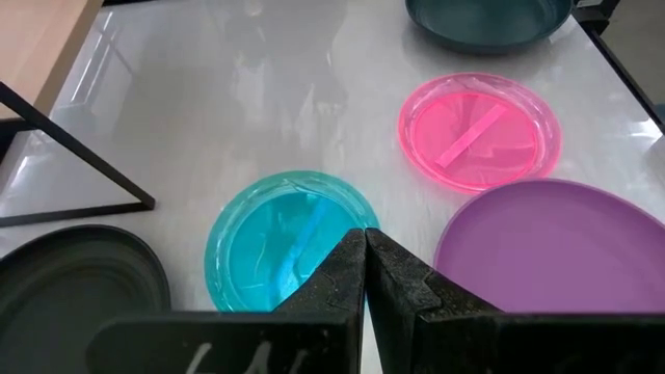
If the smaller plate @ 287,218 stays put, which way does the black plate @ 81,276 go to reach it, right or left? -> right
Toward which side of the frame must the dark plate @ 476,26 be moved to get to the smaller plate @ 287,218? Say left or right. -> left
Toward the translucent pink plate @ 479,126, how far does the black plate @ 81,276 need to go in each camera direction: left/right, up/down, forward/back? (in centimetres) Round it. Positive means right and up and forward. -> 38, 15, 5
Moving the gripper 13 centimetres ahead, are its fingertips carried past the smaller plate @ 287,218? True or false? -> False
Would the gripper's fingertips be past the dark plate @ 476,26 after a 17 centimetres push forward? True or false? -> False
